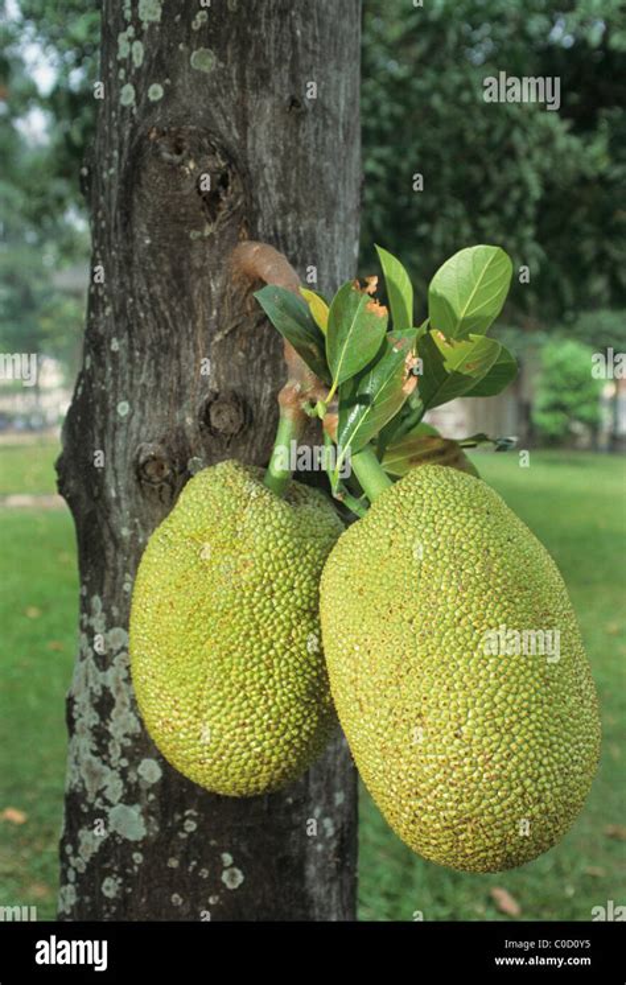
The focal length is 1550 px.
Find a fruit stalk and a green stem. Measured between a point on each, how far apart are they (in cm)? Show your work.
Fruit stalk: at (296, 369), depth: about 139.7 cm
Green stem: at (284, 450), depth: about 137.7 cm
Offset in the image plane: about 7.5 cm
Depth offset = 139.7 - 137.7 = 2.0 cm
Straight-line distance = sqrt(offset in the image plane^2 + depth offset^2) = sqrt(7.5^2 + 2.0^2) = 7.8 cm
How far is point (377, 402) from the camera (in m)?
1.333
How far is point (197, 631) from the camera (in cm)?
130.3
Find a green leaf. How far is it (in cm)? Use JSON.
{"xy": [375, 394], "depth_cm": 133.2}
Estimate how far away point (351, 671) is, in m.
1.243
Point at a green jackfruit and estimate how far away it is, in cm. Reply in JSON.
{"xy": [448, 679], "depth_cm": 120.8}
